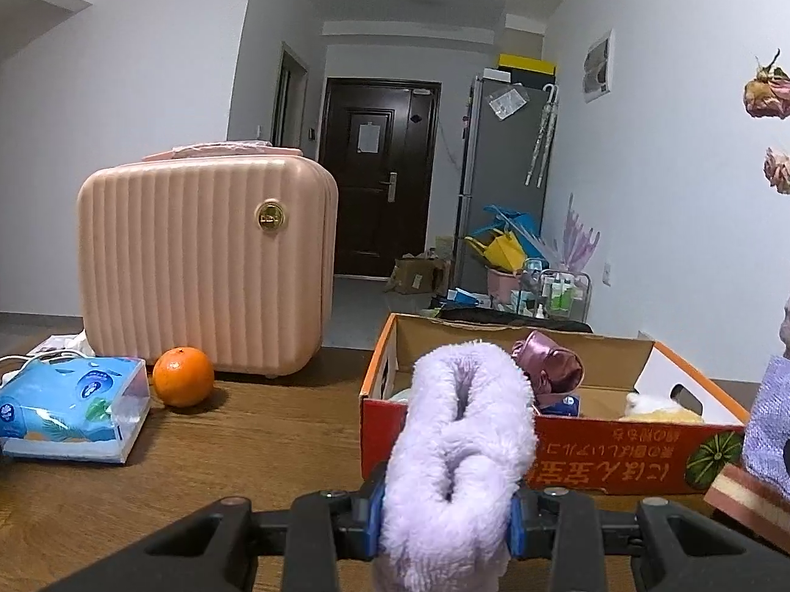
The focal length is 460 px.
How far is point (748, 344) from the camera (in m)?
0.936
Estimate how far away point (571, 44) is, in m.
2.266
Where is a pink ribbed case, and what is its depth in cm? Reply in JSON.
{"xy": [205, 250], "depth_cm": 40.0}
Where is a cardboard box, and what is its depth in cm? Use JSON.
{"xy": [596, 452], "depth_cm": 31.7}
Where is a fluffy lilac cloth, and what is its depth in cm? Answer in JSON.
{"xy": [467, 443], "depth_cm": 13.0}
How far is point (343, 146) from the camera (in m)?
4.215
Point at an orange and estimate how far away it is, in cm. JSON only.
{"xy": [181, 372], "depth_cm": 37.1}
